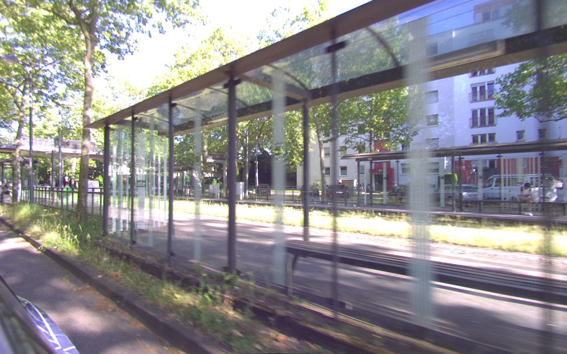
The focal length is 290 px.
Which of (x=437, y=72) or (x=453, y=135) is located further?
(x=453, y=135)

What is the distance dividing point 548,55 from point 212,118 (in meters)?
5.20

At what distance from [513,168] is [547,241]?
6449 mm

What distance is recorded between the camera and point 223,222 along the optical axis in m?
11.0

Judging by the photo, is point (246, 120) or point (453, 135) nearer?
point (246, 120)

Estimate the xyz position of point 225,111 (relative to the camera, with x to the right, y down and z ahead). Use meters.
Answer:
(-0.59, -0.69, 3.27)

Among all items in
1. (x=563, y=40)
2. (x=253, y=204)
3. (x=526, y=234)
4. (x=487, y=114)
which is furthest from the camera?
(x=487, y=114)

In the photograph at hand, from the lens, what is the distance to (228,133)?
329 cm

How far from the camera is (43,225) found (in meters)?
7.95

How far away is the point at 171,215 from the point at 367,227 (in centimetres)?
554

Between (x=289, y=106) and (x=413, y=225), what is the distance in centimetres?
847

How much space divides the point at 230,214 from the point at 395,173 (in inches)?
1157

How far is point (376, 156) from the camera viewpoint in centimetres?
1348

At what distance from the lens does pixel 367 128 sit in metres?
39.2

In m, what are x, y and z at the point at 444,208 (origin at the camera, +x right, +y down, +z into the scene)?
(1.07, 0.21, 1.92)

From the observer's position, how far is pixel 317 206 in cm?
1449

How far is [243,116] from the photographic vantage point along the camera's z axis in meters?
5.40

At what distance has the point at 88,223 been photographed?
24.8ft

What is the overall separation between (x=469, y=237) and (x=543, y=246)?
135cm

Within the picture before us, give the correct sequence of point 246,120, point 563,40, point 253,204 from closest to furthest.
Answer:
1. point 563,40
2. point 246,120
3. point 253,204

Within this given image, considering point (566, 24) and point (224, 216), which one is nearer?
point (566, 24)

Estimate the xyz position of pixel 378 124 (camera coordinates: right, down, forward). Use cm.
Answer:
(711, -359, 2118)

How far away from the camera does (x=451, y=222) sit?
9744 mm
